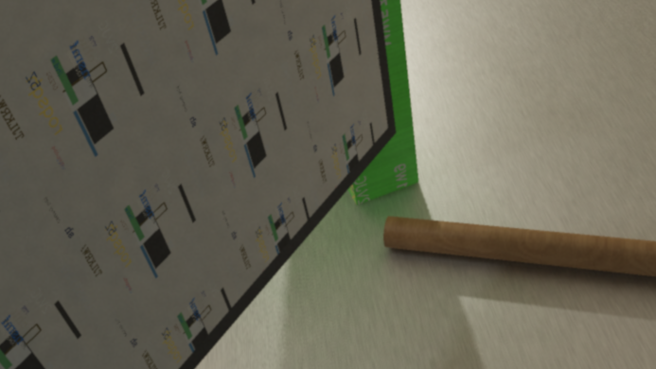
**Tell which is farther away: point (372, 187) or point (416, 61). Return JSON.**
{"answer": "point (416, 61)"}

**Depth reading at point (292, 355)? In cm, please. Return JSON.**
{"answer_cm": 51.7}

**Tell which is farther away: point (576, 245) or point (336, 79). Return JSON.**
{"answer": "point (576, 245)"}

